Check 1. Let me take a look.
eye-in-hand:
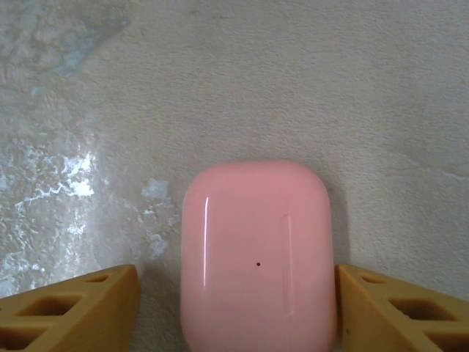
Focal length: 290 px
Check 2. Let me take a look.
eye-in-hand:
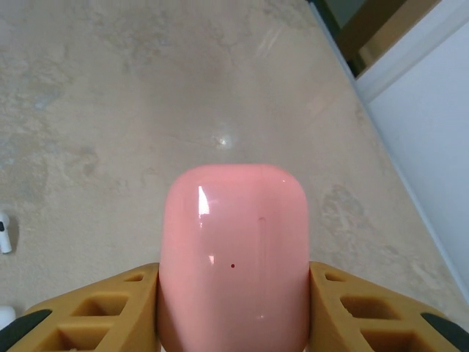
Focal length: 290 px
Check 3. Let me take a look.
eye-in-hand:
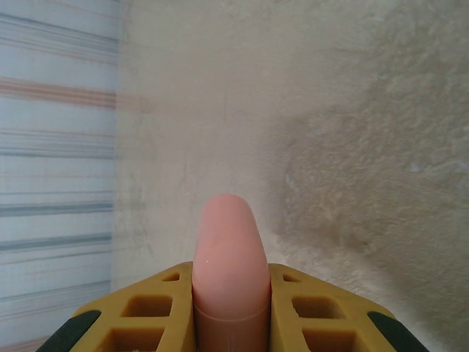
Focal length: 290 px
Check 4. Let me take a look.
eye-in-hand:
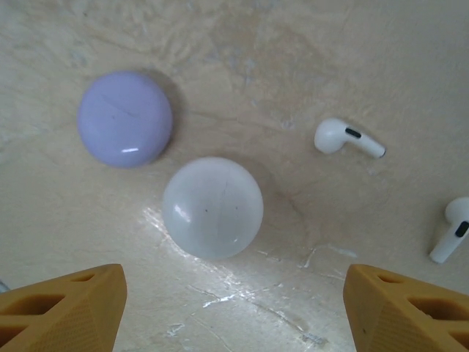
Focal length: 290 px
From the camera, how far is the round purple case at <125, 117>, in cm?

14.0

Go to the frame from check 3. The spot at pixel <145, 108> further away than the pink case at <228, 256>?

yes

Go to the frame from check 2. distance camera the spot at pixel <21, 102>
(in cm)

27.0

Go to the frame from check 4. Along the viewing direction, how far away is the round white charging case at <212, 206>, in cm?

13.3

